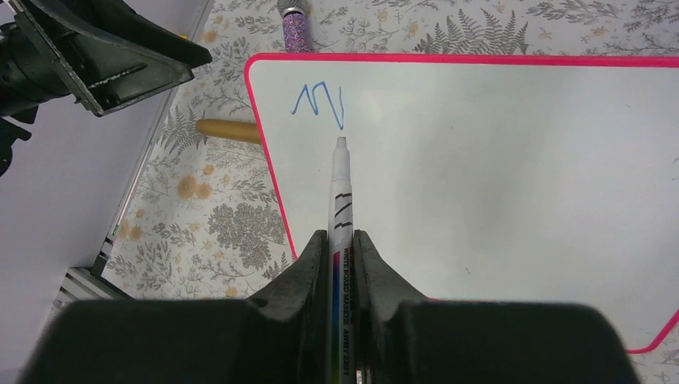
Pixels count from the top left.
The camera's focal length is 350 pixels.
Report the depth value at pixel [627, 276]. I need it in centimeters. Roughly 30.1 cm
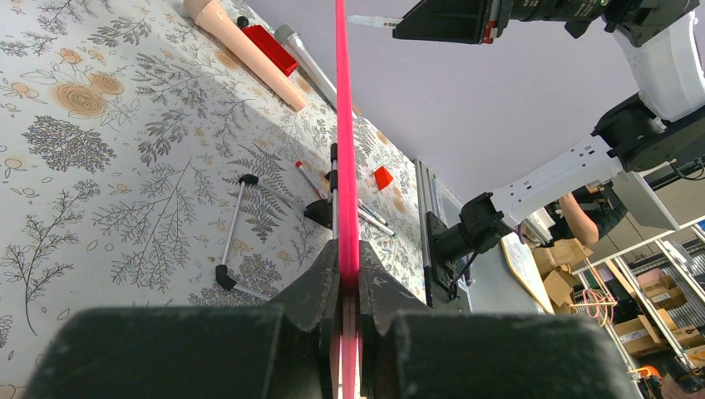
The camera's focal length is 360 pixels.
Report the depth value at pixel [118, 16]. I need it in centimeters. Roughly 43.7 cm
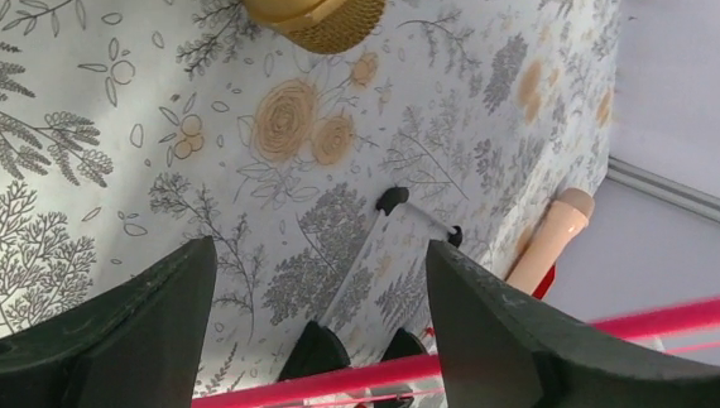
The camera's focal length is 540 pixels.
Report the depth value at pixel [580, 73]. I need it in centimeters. Roughly 56.6 cm
